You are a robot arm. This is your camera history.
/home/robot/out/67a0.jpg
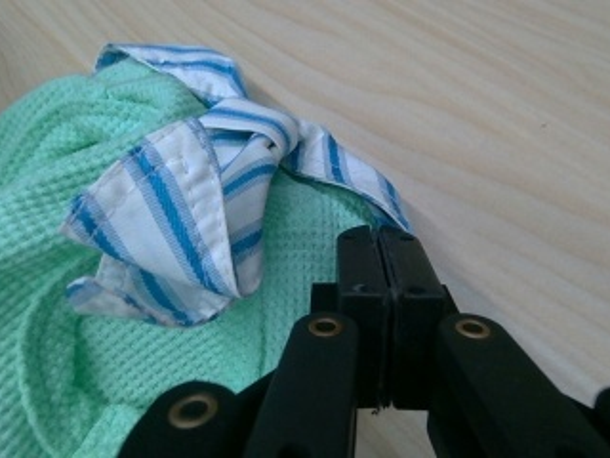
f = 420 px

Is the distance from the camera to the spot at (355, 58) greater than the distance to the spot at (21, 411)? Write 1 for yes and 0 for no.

1

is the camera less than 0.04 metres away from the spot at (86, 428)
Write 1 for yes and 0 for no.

0

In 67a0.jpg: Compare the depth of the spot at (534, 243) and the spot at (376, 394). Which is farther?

The spot at (534, 243).

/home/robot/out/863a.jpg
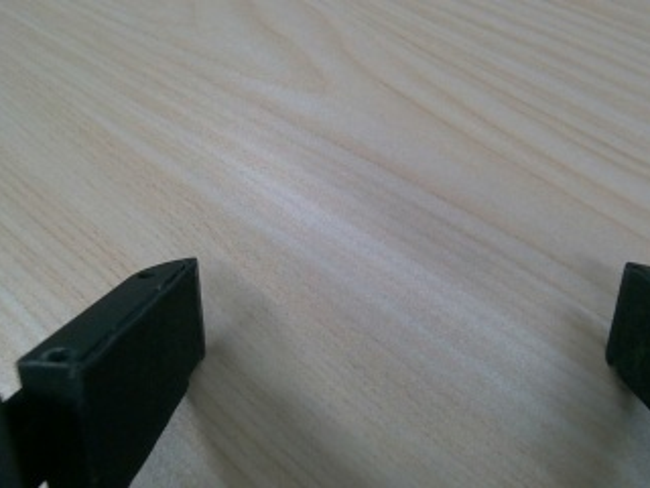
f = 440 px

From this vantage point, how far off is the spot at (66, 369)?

0.05 metres.

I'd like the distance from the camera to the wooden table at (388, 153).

0.12 metres.

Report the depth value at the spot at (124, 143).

0.13 metres.

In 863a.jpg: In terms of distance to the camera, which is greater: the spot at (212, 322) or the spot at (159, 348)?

The spot at (212, 322).

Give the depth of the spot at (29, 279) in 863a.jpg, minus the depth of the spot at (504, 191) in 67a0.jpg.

-0.02 metres.

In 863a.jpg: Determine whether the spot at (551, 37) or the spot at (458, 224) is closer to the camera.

The spot at (458, 224).

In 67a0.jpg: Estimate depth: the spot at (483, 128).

0.15 metres.

